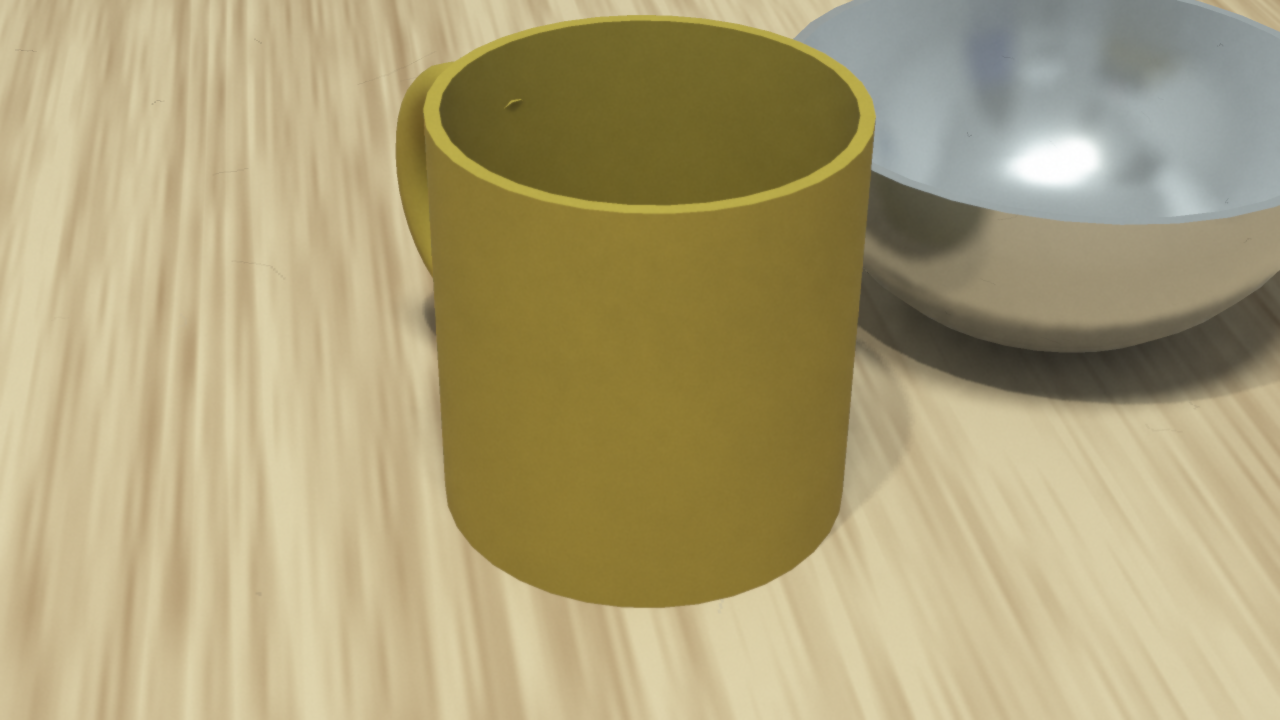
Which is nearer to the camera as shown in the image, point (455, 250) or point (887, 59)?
point (455, 250)

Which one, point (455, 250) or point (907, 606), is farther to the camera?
point (907, 606)

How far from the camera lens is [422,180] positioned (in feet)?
1.42

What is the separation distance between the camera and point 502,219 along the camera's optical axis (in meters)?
0.34

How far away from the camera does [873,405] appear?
441 mm

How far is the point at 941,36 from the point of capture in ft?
1.68

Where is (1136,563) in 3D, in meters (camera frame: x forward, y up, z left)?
(0.394, -0.043, -0.104)

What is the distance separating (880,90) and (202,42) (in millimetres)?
233

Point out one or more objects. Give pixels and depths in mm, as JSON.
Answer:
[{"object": "bowl", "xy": [1066, 148], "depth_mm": 517}]

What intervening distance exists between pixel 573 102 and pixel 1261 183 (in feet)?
0.62

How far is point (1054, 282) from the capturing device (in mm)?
411

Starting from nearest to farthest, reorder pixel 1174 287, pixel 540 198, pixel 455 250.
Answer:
pixel 540 198, pixel 455 250, pixel 1174 287

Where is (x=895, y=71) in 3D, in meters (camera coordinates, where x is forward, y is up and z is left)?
(0.509, 0.078, -0.069)

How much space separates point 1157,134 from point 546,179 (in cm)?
18.7

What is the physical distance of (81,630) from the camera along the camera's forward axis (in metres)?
0.37

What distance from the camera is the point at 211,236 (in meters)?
0.50

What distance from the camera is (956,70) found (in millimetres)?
516

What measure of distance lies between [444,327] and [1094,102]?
22.5cm
